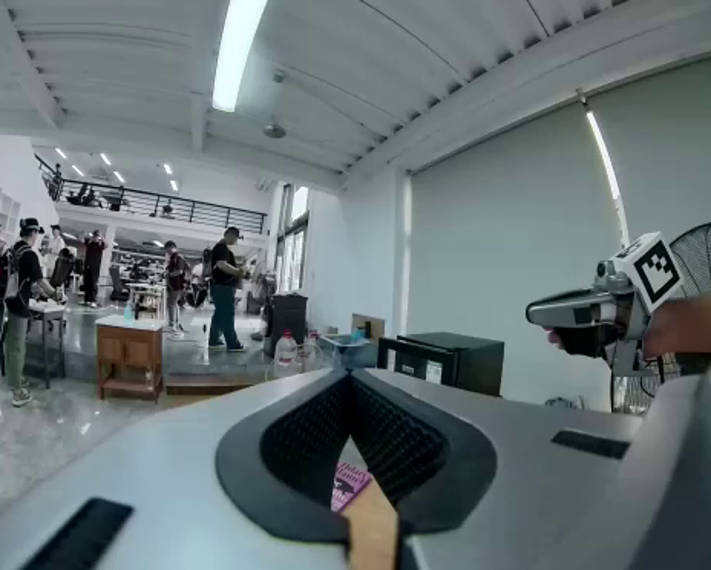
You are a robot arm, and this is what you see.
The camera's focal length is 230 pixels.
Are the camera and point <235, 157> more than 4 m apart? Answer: No.
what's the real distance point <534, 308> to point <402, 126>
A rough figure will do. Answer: The straight-line distance between point <534, 308> and point <402, 126> is 2.3 m.
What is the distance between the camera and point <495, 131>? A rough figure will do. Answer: From the look of it, point <495, 131> is 1.4 m from the camera.
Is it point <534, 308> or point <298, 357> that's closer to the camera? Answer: Measured from the camera, the closer of point <534, 308> and point <298, 357> is point <534, 308>.
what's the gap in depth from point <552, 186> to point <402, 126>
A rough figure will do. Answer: Point <402, 126> is more remote from the camera than point <552, 186> by 0.8 m.
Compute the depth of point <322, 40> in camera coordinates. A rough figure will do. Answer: The image puts point <322, 40> at a depth of 1.0 m.
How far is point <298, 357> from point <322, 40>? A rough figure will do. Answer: Point <298, 357> and point <322, 40> are 2.7 m apart.
